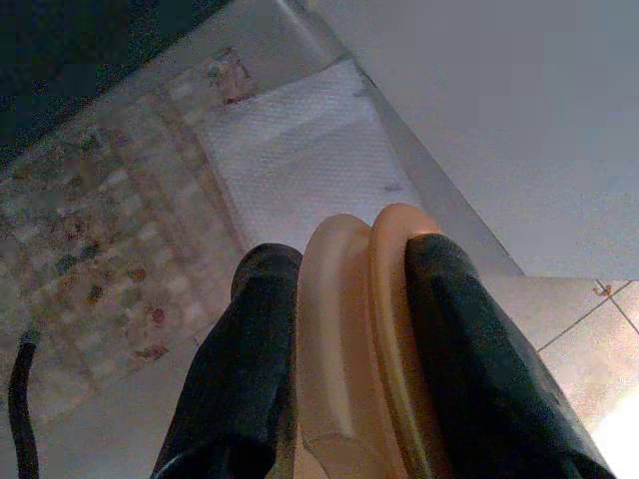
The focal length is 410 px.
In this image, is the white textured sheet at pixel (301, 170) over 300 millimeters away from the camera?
Yep.
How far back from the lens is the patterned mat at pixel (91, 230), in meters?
0.664
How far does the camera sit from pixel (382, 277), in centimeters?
7.7
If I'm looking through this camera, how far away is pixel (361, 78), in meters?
0.679
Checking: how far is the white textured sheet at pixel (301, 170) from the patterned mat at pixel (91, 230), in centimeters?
36.4
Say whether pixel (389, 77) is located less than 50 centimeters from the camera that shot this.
Nope.
